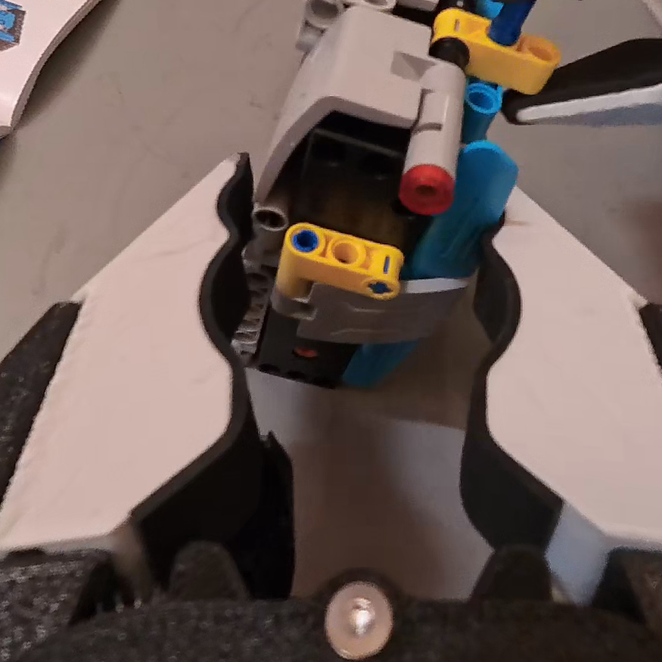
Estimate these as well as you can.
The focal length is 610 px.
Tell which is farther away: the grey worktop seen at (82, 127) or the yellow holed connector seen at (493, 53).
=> The grey worktop, I'd say.
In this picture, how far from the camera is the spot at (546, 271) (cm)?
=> Estimated at 9.6 centimeters.
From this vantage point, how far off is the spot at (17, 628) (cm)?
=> Close to 6.2 centimeters.
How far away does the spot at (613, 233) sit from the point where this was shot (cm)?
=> Around 23.1 centimeters.
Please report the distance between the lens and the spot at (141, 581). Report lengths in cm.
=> Looks like 7.2 centimeters.
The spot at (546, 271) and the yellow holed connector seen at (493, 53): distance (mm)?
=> Straight line: 40 millimeters.
